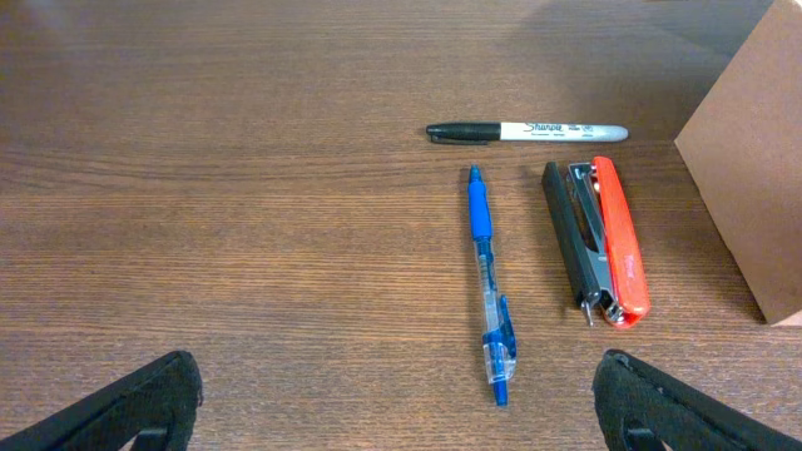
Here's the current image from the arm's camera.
Query: How far off is the blue pen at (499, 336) from whoever took this picture?
Result: Roughly 20.1 cm
Query: how far sideways is the blue pen from the tool tip
Result: Right 4.9 cm
